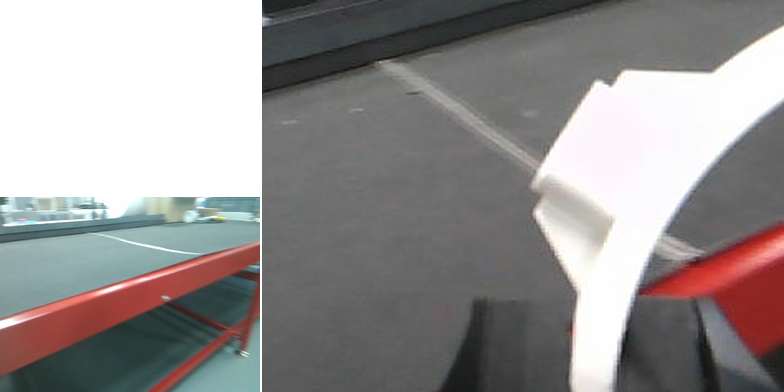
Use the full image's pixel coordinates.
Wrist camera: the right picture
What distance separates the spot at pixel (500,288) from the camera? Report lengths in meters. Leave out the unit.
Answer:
0.731
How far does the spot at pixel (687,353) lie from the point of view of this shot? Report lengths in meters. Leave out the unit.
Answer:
0.101
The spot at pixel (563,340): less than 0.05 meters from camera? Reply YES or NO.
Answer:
NO
